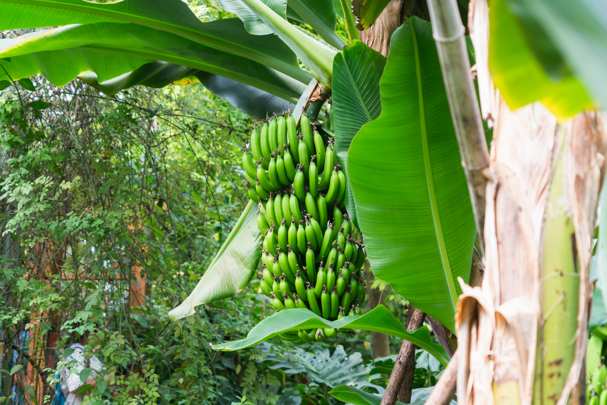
Can you tell how far the small green leaf at column 352, row 321 is from the camera? I need it in cm. Answer in a sentence.
Answer:
In this image, the depth of the small green leaf at column 352, row 321 is roughly 129 centimetres.
Judging true size rather than image size, which is larger, the unripe banana at column 292, row 136 or the banana bunch at column 304, row 224? Answer in a sentence.
Answer:
Of the unripe banana at column 292, row 136 and the banana bunch at column 304, row 224, the object with the longer maximum extent is the banana bunch.
How much is the width of the unripe banana at column 292, row 136? I need it in cm. Answer in a sentence.
Answer:
To grasp the unripe banana at column 292, row 136, the gripper must open about 3 centimetres.
Check whether the width of the banana bunch at column 304, row 224 is under 20 centimetres. True or false?
Answer:
False.
Length of the banana leaf midrib at column 430, row 178? I need it in cm. Answer in a sentence.
Answer:
From one end to the other, the banana leaf midrib at column 430, row 178 is roughly 79 centimetres.
